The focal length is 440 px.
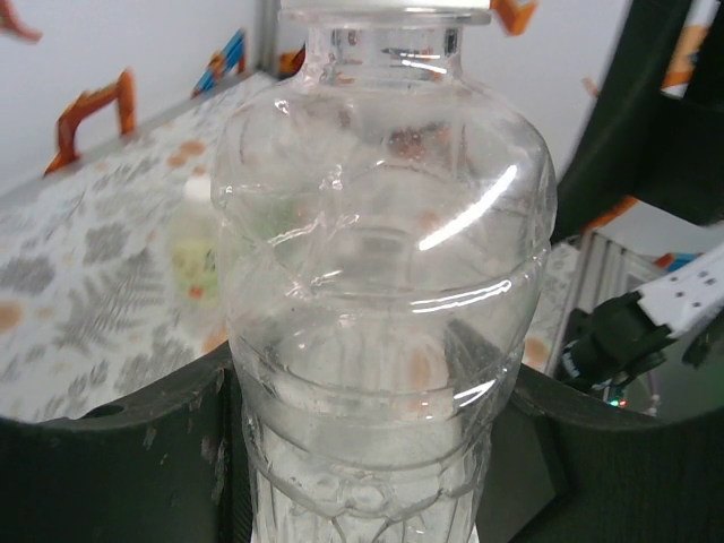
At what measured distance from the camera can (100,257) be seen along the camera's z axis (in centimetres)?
55.2

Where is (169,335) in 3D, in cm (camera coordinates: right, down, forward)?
(-21.9, 7.3, 51.3)

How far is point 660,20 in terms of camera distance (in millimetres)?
167

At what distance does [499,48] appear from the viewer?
2.331 feet

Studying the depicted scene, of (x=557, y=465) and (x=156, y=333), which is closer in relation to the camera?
(x=557, y=465)

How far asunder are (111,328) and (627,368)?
60.6 centimetres

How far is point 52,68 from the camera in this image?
1.841 ft

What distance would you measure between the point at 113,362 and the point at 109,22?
1.507 feet

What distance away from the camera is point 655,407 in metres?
0.608

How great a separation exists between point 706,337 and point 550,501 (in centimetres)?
54.9

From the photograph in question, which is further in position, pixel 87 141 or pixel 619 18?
pixel 87 141

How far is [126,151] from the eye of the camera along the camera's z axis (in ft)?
2.206

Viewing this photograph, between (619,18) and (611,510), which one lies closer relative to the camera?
(611,510)

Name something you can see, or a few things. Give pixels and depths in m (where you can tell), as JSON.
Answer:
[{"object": "white cap", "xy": [198, 187], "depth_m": 0.367}, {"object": "pale label", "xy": [195, 255], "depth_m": 0.401}, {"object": "pale band", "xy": [385, 3]}]

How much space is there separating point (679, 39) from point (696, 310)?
0.406m

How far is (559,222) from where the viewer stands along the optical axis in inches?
7.27

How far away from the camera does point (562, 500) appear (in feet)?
0.219

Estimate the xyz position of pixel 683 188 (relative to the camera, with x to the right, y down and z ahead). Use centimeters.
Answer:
(14.5, -3.7, 19.5)
